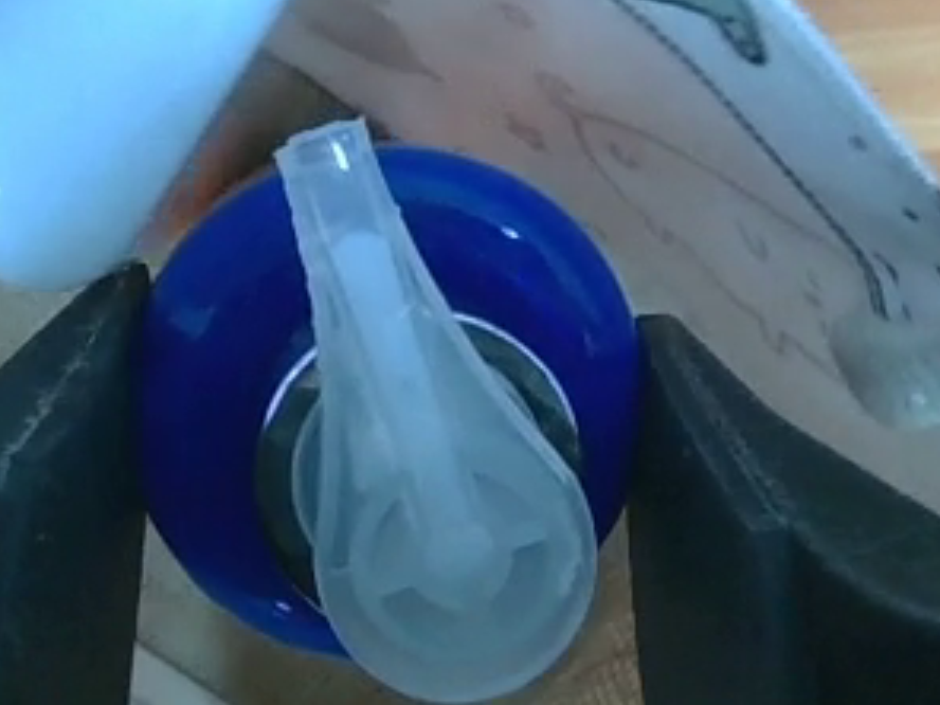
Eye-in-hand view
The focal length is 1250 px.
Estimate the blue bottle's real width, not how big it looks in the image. 51 mm
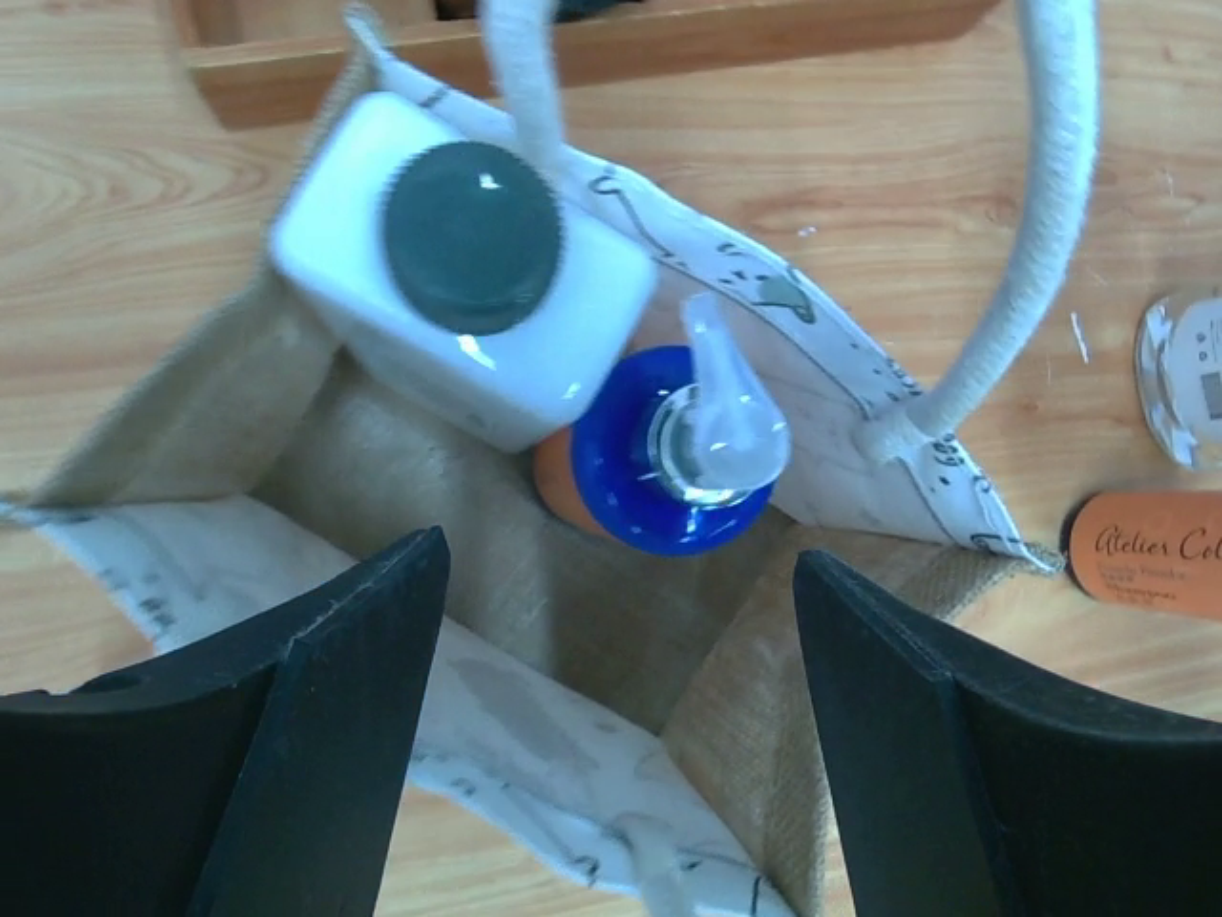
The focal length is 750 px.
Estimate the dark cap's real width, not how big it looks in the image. 33 mm
